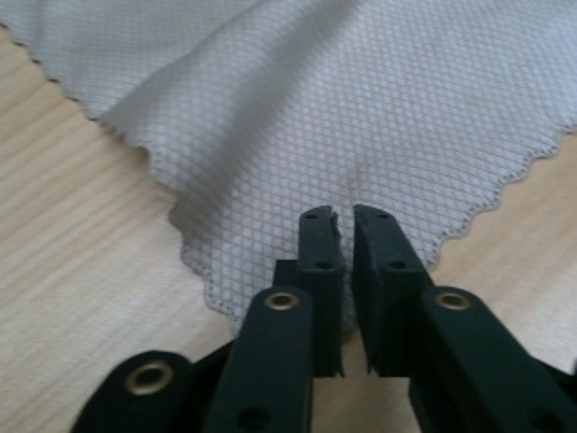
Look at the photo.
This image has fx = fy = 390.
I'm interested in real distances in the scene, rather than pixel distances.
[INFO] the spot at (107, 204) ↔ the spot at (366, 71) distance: 0.100 m
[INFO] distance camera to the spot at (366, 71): 0.139 m
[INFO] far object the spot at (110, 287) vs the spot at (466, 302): The spot at (110, 287)
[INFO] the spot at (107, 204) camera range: 0.128 m
